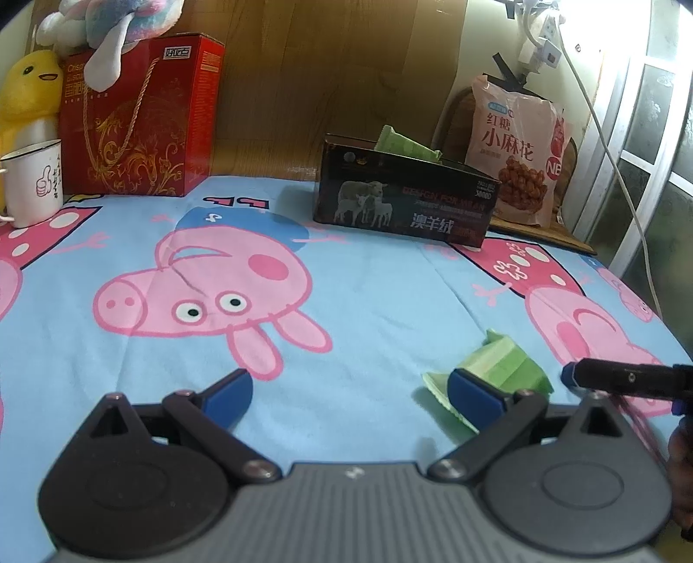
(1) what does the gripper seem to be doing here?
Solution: it looks like it's picking up green packets to put them in the black box.
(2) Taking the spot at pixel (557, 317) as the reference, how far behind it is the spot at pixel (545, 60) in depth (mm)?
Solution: ~111 millimetres.
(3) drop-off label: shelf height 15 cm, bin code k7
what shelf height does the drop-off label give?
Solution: 15 cm
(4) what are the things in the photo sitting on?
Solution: they're on a table covered with a light blue cloth printed with pink cartoon pigs.
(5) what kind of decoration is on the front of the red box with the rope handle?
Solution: it has a gold swirly floral design on it.
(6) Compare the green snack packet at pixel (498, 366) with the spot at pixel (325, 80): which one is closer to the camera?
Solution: The green snack packet at pixel (498, 366).
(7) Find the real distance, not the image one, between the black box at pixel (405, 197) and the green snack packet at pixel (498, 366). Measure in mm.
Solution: ~211 millimetres.
